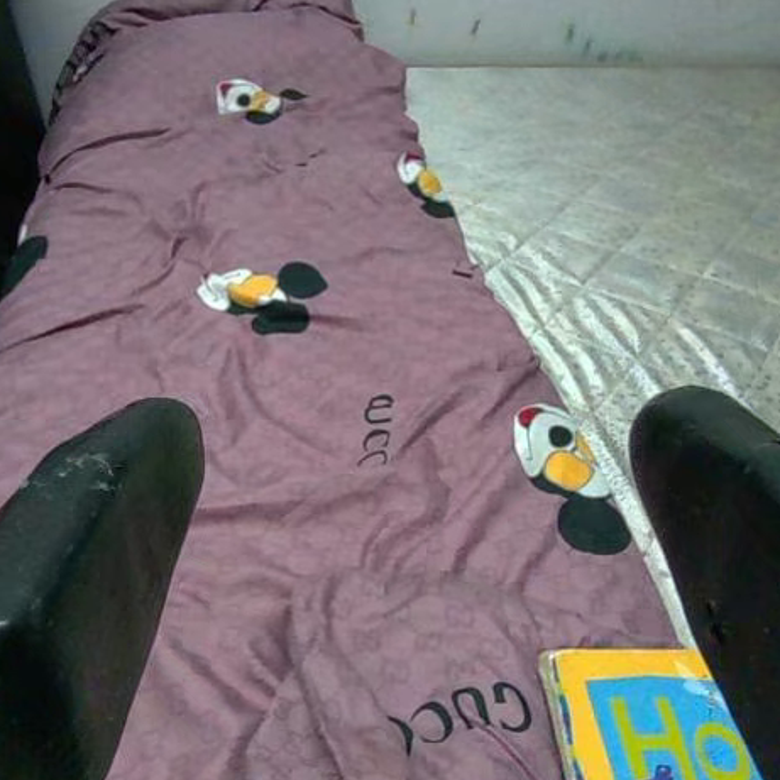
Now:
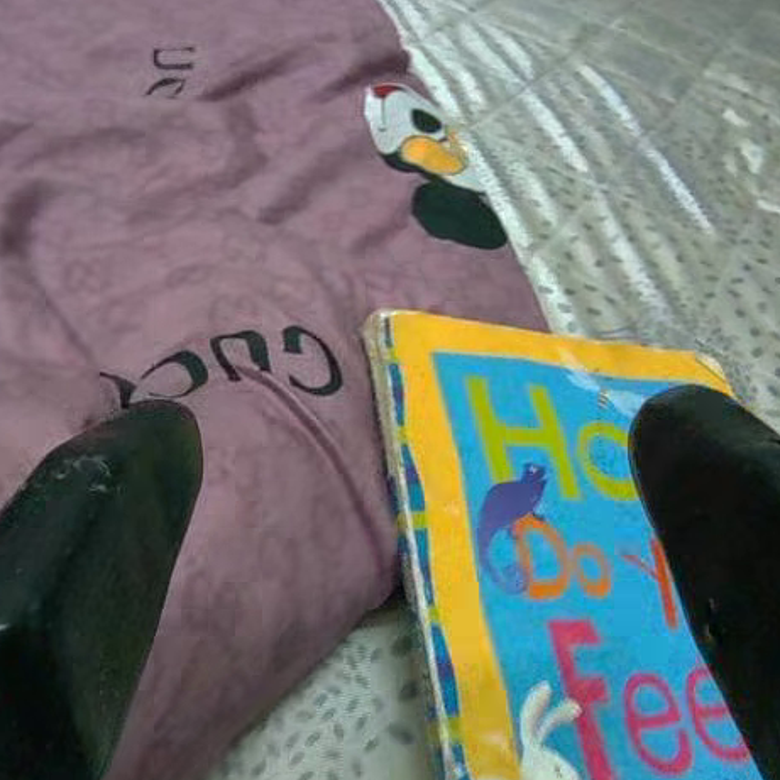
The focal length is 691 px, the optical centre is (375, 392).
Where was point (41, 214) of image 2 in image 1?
[334, 596]
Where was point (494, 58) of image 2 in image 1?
[607, 334]
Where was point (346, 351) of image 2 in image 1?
[530, 690]
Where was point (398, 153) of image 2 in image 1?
[543, 473]
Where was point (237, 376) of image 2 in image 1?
[471, 725]
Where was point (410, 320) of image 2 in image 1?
[569, 658]
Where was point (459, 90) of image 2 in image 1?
[581, 376]
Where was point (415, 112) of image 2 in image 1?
[552, 430]
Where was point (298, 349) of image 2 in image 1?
[503, 699]
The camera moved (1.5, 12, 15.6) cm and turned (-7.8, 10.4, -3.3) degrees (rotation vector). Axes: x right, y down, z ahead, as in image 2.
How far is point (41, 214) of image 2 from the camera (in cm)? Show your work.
In image 1: (334, 596)
Lens distortion: small
Corrected for the turn = (334, 596) rotated by (7.8, -10.4, 3.3) degrees = (199, 495)
Parallax in y = 495 − 214 = 281 px
Pixels from centre = 495 − 392 = 103 px
Depth = (focal length × move down − pixels from centre × move ahead) / parallax = (691 × 12 − 103 × 15.6) / 281 = (8292 − 1606.8) / 281 = 6685.2 / 281 = 23.8 cm
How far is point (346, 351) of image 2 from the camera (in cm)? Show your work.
In image 1: (530, 690)
Lens distortion: small
Corrected for the turn = (530, 690) rotated by (7.8, -10.4, 3.3) degrees = (384, 583)
Parallax in y = 583 − 351 = 232 px
Pixels from centre = 583 − 392 = 191 px
Depth = (focal length × move down − pixels from centre × move ahead) / parallax = (691 × 12 − 191 × 15.6) / 232 = (8292 − 2979.6) / 232 = 5312.4 / 232 = 22.9 cm
